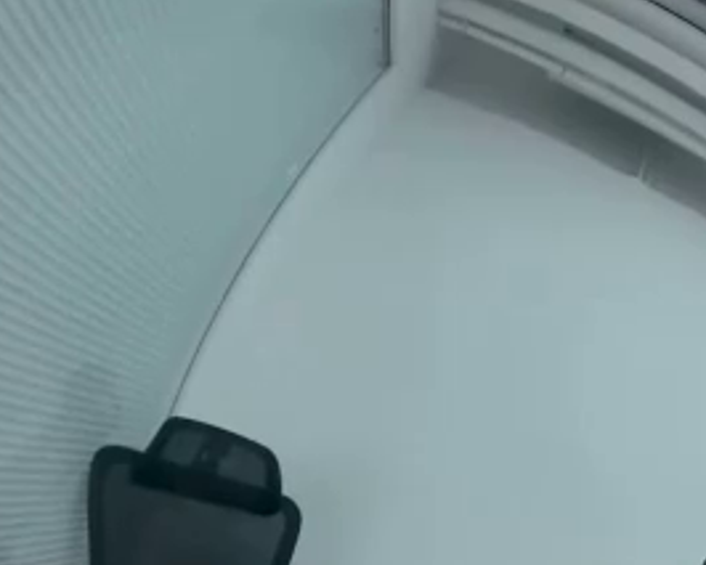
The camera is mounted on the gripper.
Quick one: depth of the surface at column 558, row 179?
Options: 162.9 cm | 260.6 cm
162.9 cm

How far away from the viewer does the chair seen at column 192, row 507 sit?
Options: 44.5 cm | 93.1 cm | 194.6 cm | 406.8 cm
93.1 cm

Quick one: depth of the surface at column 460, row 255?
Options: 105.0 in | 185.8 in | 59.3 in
59.3 in

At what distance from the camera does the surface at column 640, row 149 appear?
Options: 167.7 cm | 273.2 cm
167.7 cm

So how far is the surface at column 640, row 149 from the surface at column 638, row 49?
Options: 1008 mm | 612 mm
612 mm

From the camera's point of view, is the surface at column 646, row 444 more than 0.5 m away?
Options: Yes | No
Yes

